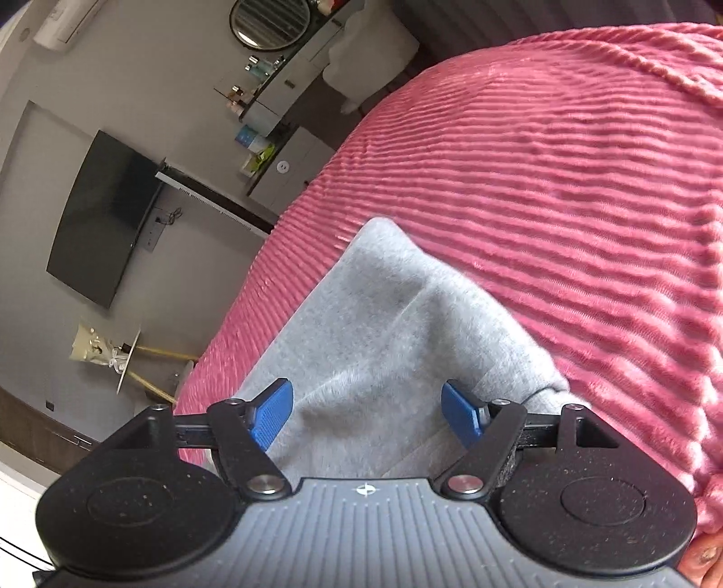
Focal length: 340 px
How far does the spot at <349, 38> lie from the point of view of this shot? Roughly is fine. Answer in a sentence.
The distance between the lens and the spot at <349, 38> is 98 cm.
Can you measure the spot at <104, 315> to the spot at <349, 38>? Roughly is fine. Answer in a sentence.
The Euclidean distance from the spot at <104, 315> to the spot at <349, 38> measures 213 cm.
Which of these two is further from the camera: the spot at <319, 222>, the spot at <104, 315>? Answer in a sentence.
Comparing how far the spot at <319, 222> and the spot at <104, 315> are from the camera, the farther is the spot at <104, 315>.
Which is closer: the spot at <406, 69>, the spot at <246, 440>? Answer in a sentence.
In the depth comparison of the spot at <406, 69> and the spot at <246, 440>, the closer one is the spot at <246, 440>.
How much distance separates the camera from the spot at <382, 177>? Roughly is fine. Answer in a sentence.
The depth of the spot at <382, 177> is 38 cm.
What's the depth to the spot at <260, 109>? Roughly is fine. Answer in a sentence.
The estimated depth of the spot at <260, 109> from the camera is 126 cm.
